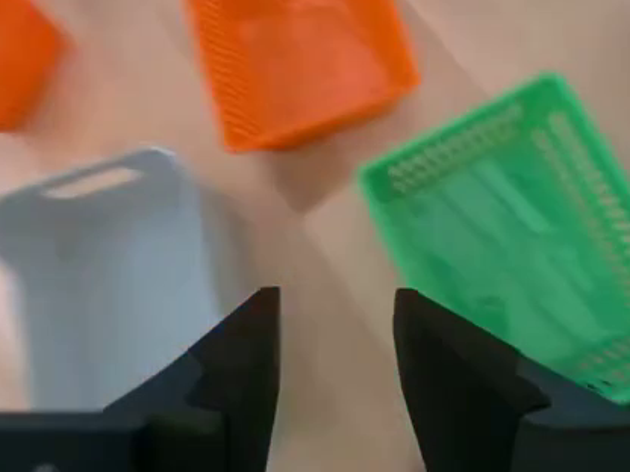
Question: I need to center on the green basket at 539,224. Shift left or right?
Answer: Easy: right.

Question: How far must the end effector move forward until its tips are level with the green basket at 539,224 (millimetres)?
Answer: Estimated 168mm.

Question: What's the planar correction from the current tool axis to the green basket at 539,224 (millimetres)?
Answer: It's 128mm to the right and 42mm down.

